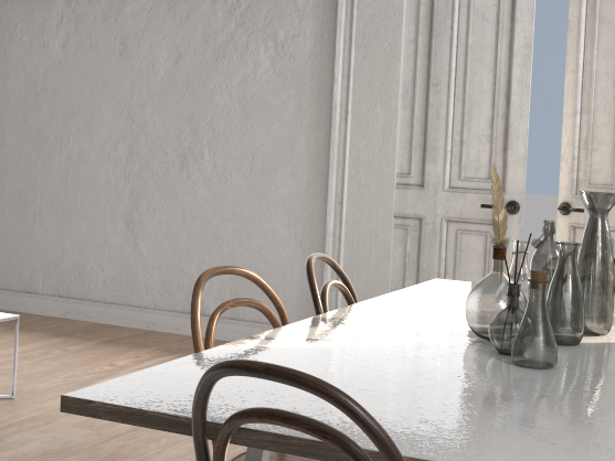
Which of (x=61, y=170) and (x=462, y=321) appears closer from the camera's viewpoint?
(x=462, y=321)

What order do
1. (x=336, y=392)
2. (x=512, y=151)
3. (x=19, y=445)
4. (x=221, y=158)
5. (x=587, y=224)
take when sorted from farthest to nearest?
(x=221, y=158)
(x=512, y=151)
(x=19, y=445)
(x=587, y=224)
(x=336, y=392)

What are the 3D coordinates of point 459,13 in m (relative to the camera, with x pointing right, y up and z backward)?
(0.90, 1.28, -5.71)

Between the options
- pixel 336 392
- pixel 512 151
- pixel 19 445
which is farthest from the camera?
pixel 512 151

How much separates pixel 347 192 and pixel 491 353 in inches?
148

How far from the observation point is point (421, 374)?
2.04 m

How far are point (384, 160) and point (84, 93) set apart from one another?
228 centimetres

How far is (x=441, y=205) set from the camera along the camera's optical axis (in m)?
5.80

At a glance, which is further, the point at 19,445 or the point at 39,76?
the point at 39,76

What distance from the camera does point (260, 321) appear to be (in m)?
6.32

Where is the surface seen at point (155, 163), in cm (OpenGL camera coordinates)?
(-102, 45, -660)

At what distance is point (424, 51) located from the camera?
19.1ft

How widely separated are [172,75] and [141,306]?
1568 mm

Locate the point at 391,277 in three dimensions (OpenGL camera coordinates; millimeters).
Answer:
(511, -284, -5975)

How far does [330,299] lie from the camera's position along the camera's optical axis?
6097 millimetres

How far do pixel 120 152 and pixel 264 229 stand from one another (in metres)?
1.21

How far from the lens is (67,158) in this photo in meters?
6.90

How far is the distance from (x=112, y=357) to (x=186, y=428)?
13.8 ft

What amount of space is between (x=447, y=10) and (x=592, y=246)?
134 inches

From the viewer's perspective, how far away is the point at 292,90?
20.2 feet

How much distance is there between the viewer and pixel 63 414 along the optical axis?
4.50 meters

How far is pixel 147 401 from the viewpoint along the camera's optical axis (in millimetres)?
1716
